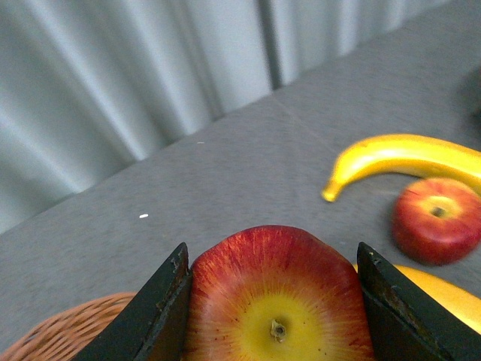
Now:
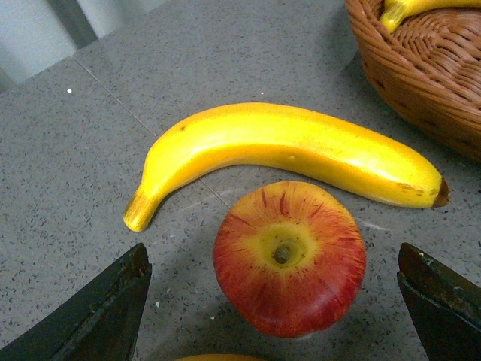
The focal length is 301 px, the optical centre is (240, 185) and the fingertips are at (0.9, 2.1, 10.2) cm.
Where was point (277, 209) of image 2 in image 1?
[436, 189]
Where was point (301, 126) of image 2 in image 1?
[445, 151]
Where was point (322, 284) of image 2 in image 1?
[466, 226]
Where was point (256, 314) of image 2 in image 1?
[424, 235]
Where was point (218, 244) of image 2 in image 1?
[399, 203]
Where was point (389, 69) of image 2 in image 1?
out of view
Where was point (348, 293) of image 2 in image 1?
[480, 233]
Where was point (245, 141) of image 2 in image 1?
[407, 156]
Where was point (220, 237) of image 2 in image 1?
[402, 200]
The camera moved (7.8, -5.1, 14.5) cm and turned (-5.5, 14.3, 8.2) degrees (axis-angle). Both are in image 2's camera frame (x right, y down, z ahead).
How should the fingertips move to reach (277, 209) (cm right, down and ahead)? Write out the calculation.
In image 1: (436, 189)
Lens distortion: small
Corrected for the turn = (436, 189) rotated by (5.5, -14.3, -8.2) degrees = (340, 141)
Shift in y = 141 − 209 = -68 px
Pixels from centre = 141 − 185 = -44 px
Depth = (focal length × move down − pixels from centre × move ahead) / shift = (301 × (-5.1) − (-44) × 14.5) / (-68) = (-1535.1 − (-638)) / (-68) = -897.1 / (-68) = 13.2 cm
Right of the camera = (x − centre x) × depth / focal length = (277 − 240) × 13.2 / 301 = 1.6 cm
Down from the camera = (y − centre y) × depth / focal length = (209 − 185) × 13.2 / 301 = 1.1 cm
Offset = (right, down, depth) − fingertips = (1.6, 1.1, 13.2) − (0.9, 2.1, 10.2) = (0.7, -1.0, 3.0) cm
Would the fingertips close on that exact spot? no
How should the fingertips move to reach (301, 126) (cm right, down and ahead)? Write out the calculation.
In image 1: (445, 151)
Lens distortion: too large to triangulate
Depth ≈ 18.0 cm
Right of the camera = (x − centre x) × depth / focal length = (301 − 240) × 18.0 / 301 = 3.6 cm
Down from the camera = (y − centre y) × depth / focal length = (126 − 185) × 18.0 / 301 = -3.5 cm
Offset = (right, down, depth) − fingertips = (3.6, -3.5, 18.0) − (0.9, 2.1, 10.2) = (2.7, -5.6, 7.8) cm
Would the fingertips close on that exact spot? no
